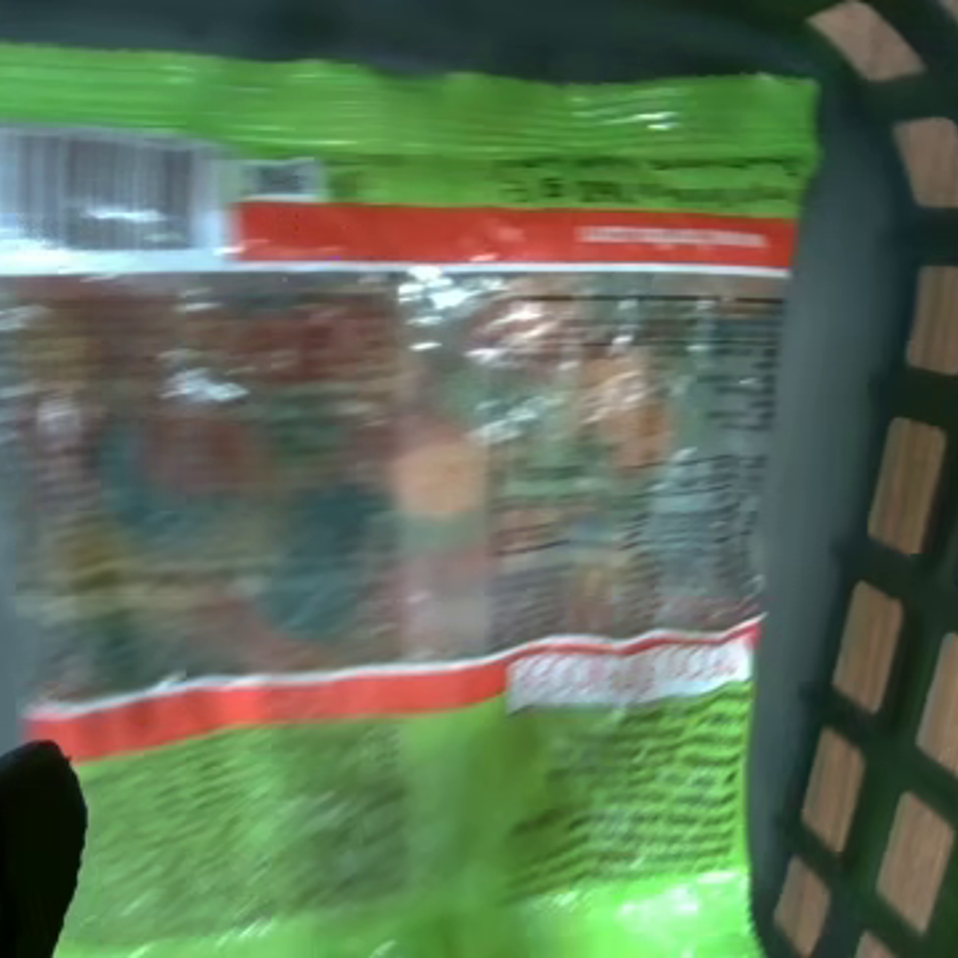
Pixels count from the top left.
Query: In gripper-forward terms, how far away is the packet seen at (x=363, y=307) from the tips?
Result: 53 mm
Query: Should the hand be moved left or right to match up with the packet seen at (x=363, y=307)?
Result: left
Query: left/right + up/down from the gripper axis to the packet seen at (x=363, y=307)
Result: 23 mm to the left / 40 mm up
